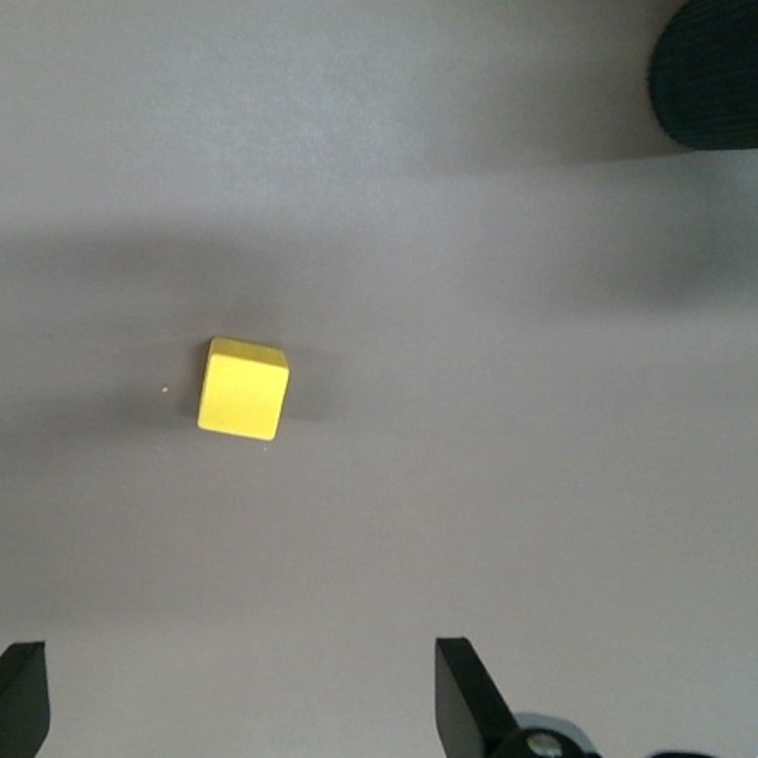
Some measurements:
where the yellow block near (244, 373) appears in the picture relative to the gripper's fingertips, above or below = above
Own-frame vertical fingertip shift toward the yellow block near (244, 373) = up
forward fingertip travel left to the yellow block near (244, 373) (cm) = 24.9
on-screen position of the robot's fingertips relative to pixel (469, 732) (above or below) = above
